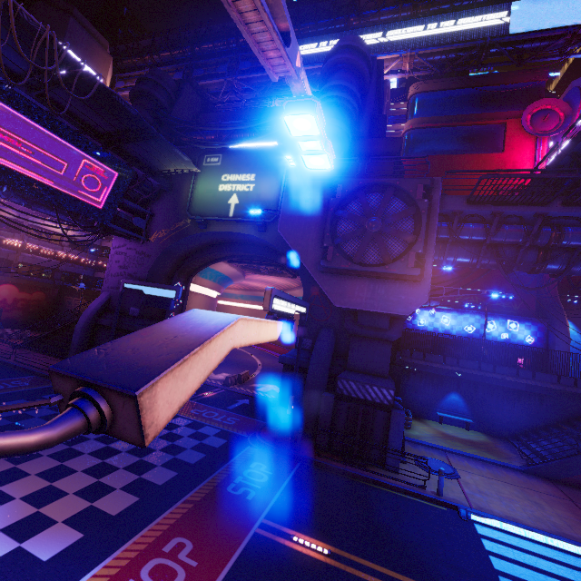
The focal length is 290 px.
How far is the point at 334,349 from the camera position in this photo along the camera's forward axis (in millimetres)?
17734

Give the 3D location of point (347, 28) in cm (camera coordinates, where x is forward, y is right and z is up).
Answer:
(3809, 744, 3434)

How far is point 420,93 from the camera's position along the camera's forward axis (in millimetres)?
35250

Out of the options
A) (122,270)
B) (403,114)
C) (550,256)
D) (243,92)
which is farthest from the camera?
(403,114)

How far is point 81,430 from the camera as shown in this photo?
2.95ft

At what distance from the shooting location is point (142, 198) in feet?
77.2

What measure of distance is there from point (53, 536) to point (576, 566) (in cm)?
1574

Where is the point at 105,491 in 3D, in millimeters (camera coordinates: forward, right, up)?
(9383, -5967, -6495)

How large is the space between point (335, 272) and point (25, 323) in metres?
41.6

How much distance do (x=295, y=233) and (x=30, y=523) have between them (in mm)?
13341

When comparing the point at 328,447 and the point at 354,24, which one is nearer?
the point at 328,447

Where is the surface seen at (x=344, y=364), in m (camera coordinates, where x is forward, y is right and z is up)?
(17.38, 3.23, -4.43)

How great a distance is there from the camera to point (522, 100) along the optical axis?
31.6m

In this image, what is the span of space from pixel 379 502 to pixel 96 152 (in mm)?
23623

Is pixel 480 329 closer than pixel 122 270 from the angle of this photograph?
No

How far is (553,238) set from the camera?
487 inches

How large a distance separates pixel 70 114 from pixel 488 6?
142 ft

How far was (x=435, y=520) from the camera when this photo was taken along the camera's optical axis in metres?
10.7

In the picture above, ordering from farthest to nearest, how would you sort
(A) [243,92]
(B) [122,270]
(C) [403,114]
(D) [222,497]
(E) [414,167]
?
(C) [403,114] → (A) [243,92] → (E) [414,167] → (B) [122,270] → (D) [222,497]

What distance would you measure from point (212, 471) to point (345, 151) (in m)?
18.1

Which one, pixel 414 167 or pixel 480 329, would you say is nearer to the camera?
pixel 480 329

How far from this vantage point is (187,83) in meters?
26.7

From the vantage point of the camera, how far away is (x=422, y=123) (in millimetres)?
34375
